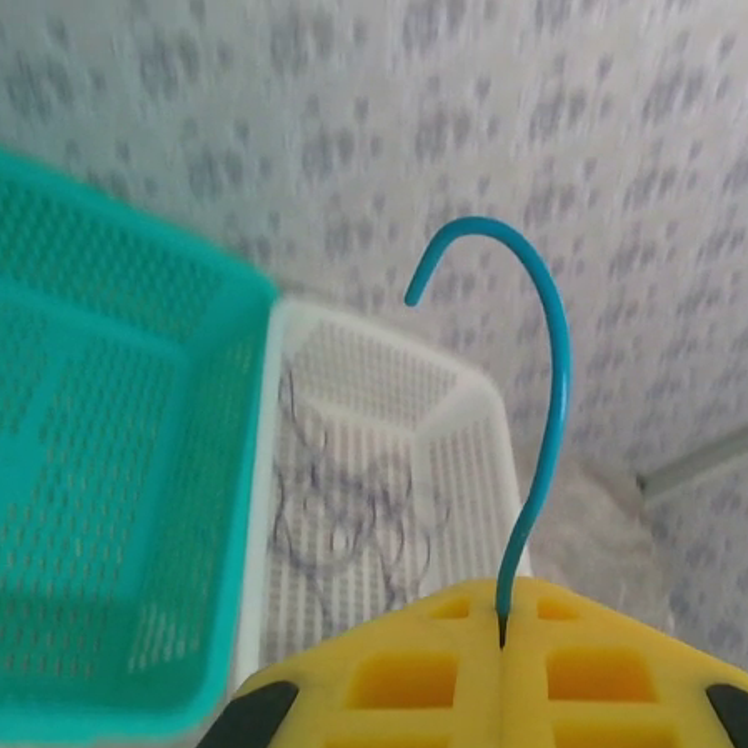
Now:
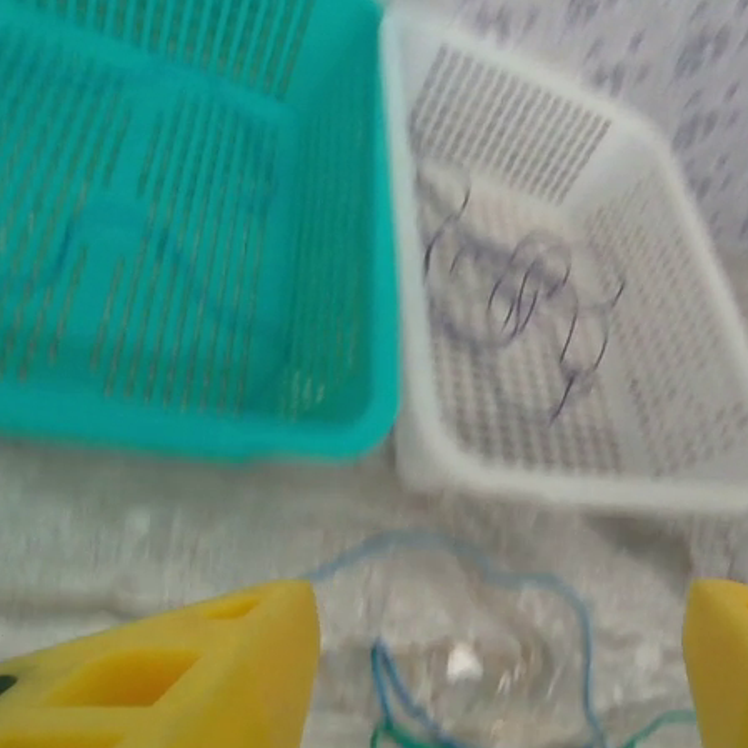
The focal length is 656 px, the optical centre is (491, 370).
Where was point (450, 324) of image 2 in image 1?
[295, 551]
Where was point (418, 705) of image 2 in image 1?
out of view
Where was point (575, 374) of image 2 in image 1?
[397, 591]
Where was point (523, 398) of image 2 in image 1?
[347, 619]
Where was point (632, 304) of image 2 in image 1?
[454, 531]
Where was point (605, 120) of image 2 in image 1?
[453, 373]
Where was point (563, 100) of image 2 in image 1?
[419, 359]
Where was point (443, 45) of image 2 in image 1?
[322, 319]
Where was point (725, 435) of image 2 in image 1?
hidden
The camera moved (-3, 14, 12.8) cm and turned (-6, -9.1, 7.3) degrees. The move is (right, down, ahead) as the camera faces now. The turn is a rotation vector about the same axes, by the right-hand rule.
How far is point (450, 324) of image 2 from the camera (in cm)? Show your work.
Match in image 1: (295, 551)
Lens distortion: small
Corrected for the turn = (295, 551) rotated by (6, 9.1, -7.3) degrees = (426, 490)
Shift in y = 490 - 324 = 166 px
Pixels from centre = 490 - 370 = 120 px
Depth = (focal length · move down - pixels from centre · move ahead) / shift = (656 · 14 - 120 · 12.8) / 166 = (9184 - 1536) / 166 = 7648 / 166 = 46.1 cm
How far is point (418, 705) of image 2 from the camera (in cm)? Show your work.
Match in image 1: out of view, so can't triangulate
Estimated depth ≈ 32.7 cm
